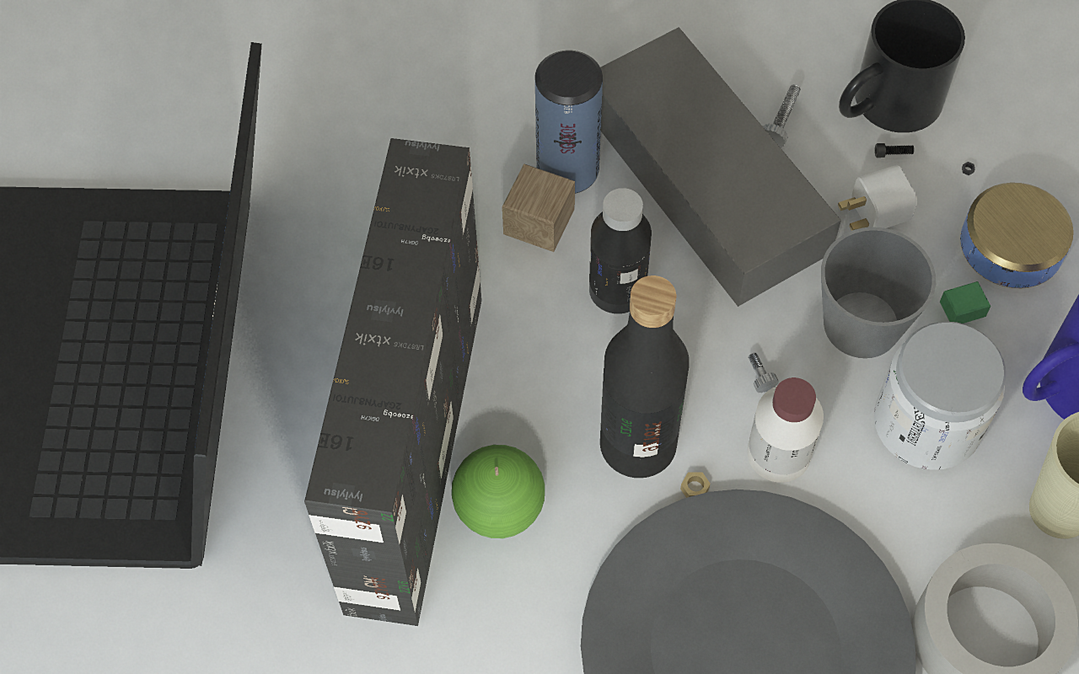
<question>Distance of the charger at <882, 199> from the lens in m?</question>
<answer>It's 1.36 m away.</answer>
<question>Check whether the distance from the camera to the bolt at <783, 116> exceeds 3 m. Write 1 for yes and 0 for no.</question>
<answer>0</answer>
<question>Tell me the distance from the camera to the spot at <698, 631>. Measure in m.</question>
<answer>It's about 1.22 m away.</answer>
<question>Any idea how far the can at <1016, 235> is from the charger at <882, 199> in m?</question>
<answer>approx 0.11 m</answer>
